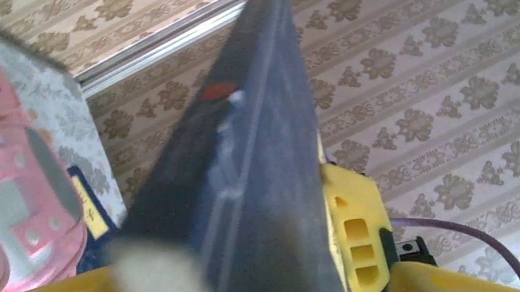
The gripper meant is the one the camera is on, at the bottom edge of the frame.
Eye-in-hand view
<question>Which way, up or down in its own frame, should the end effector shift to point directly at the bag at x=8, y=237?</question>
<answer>The gripper should go down.</answer>
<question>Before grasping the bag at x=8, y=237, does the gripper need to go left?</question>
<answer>yes</answer>
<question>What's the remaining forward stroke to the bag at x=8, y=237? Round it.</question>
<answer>0.13 meters in the pointing direction.</answer>
